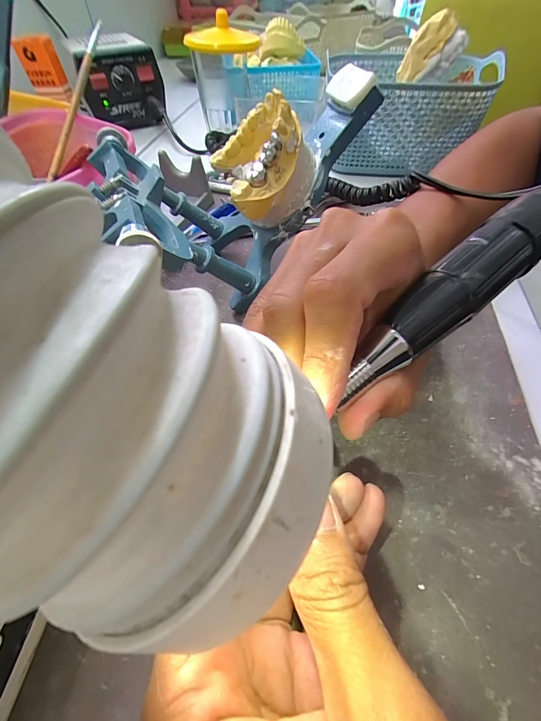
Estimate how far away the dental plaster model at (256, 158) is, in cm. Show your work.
Edge pixels: (241, 122), (303, 206)
True size across the line of sight ≈ 6.4 cm
Size in the image = √((303 - 241)² + (206 - 122)²) = 104 px
Focal length ≈ 320 px
Distance = focal length · true size / size in the image = 320 · 6.4 / 104 = 19.7 cm
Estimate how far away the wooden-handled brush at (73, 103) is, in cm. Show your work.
Edge pixels: (100, 20), (51, 181)
True size across the line of sight ≈ 14.1 cm
Size in the image = √((100 - 51)² + (181 - 20)²) = 168 px
Distance = focal length · true size / size in the image = 320 · 14.1 / 168 = 26.9 cm
